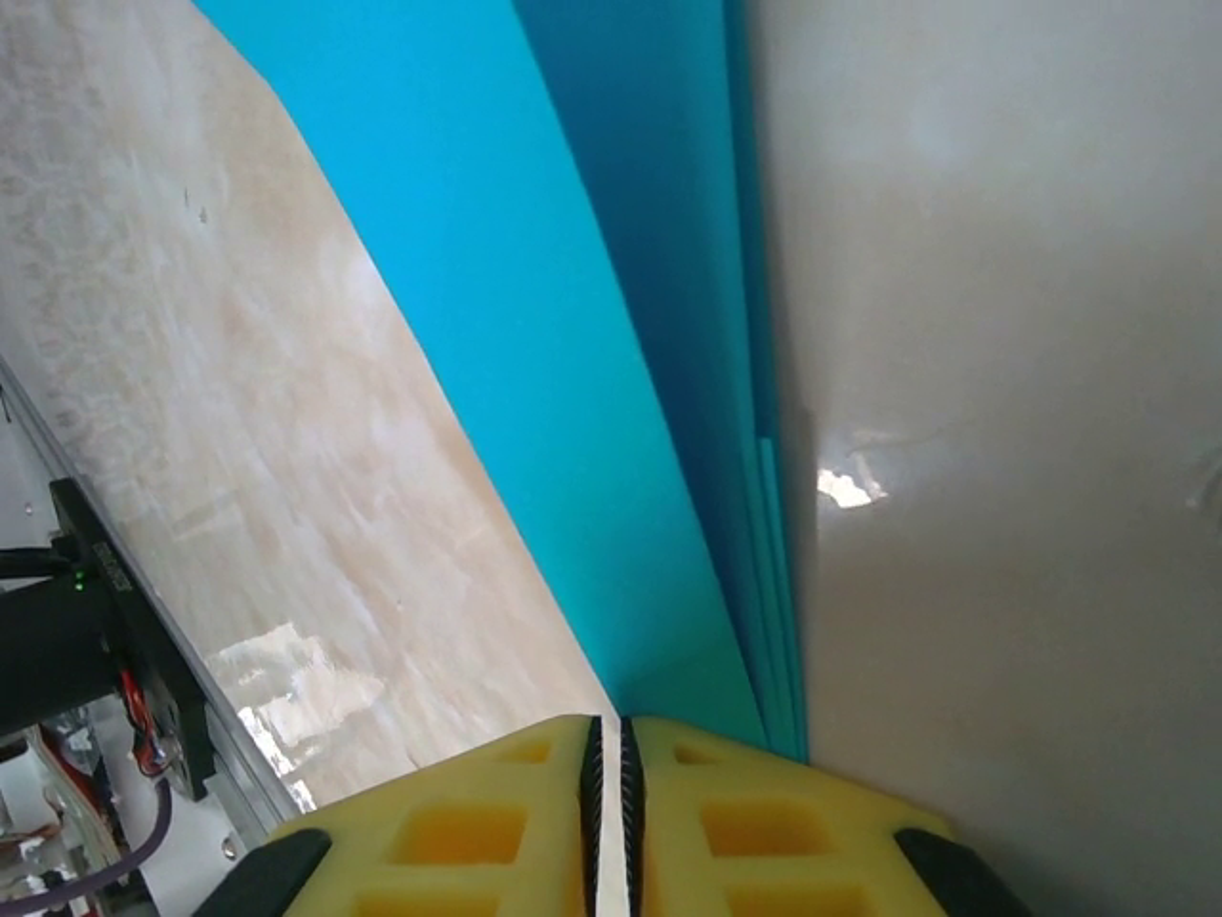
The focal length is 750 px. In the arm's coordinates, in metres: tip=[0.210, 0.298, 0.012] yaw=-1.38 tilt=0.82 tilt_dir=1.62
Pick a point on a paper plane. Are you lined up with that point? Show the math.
Paper plane: at (611, 344)
Spot straight below the gripper: (640, 734)
Error right in the image: about 0.002 m
Error up in the image: about 0.052 m
Image right, in the arm's axes = (cos(yaw), sin(yaw)) = (cos(-1.38), sin(-1.38)) = (0.190, -0.982)
Image up, in the arm's axes = (-sin(yaw), cos(yaw)) = (0.982, 0.190)
Move = error right * image right + error up * image up = 0.002 * (0.190, -0.982) + 0.052 * (0.982, 0.190) = (0.051, 0.008) m
New position = tip + move = (0.210, 0.298) + (0.051, 0.008) = (0.261, 0.306) m
Length of the move = sqrt(0.051^2 + 0.008^2) = 0.052 m
Lined up (within 0.02 m)? 0.052 >= 0.02, so no
